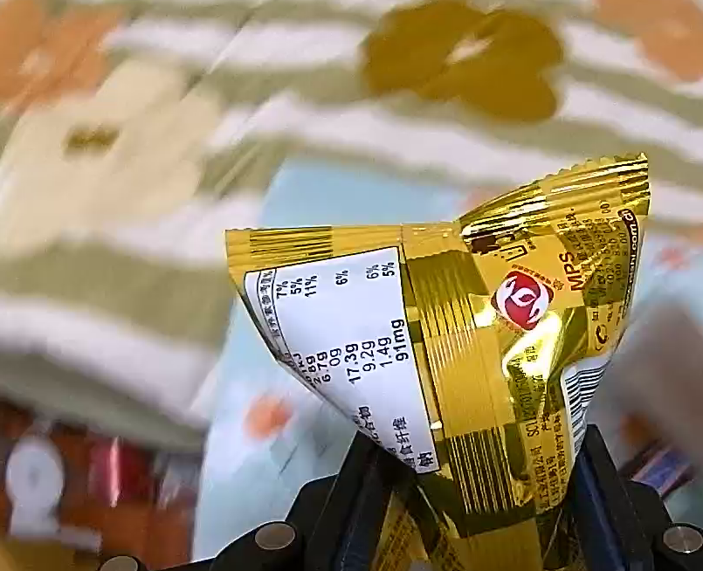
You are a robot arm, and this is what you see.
> Could you estimate how far the gold bag @ (481,379) is from the camera? Tell me briefly.
Roughly 8.6 centimetres from the viewpoint.
> What's the 3D distance the gold bag @ (481,379) to the point at (419,271)? Tell me briefly.
Around 2.1 centimetres, point to point.
> In terms of distance from the camera, does the point at (690,12) exceed the point at (210,536)?
Yes
